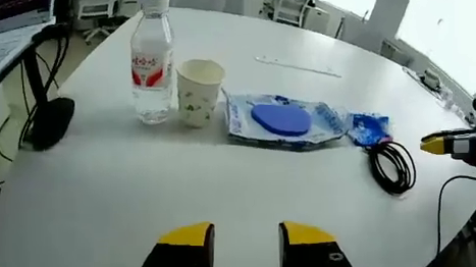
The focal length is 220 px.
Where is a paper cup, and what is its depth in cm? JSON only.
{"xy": [194, 88], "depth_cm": 25.7}
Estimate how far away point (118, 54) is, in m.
0.434
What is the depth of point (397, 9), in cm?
207.3
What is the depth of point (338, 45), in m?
1.016
